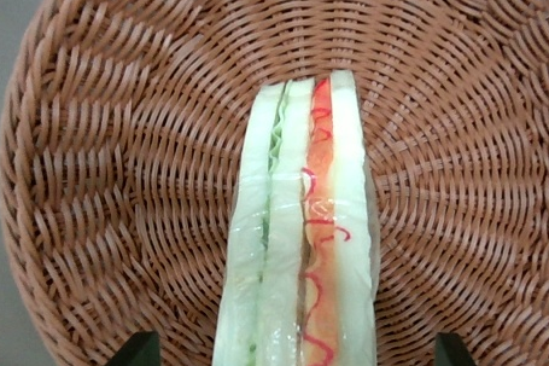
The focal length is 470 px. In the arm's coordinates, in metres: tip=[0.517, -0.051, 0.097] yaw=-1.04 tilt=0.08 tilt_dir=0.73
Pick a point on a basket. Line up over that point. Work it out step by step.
Basket: at (526, 138)
Spot straight below the gripper: (301, 341)
Gap right in the picture ~ 0.108 m
Gap up in the picture ~ 0.071 m
Picture right, in the arm's axes = (cos(yaw), sin(yaw)) = (cos(-1.04), sin(-1.04)) = (0.506, -0.862)
Picture up, in the arm's axes = (-sin(yaw), cos(yaw)) = (0.862, 0.506)
Move = gap right * picture right + gap up * picture up = 0.108 * (0.506, -0.862) + 0.071 * (0.862, 0.506) = (0.116, -0.057) m
New position = tip + move = (0.517, -0.051) + (0.116, -0.057) = (0.633, -0.108) m
Distance to move = sqrt(0.116**2 + (-0.057)**2) = 0.129 m
Lined up already (within 0.02 m)? 0.129 >= 0.02, so no
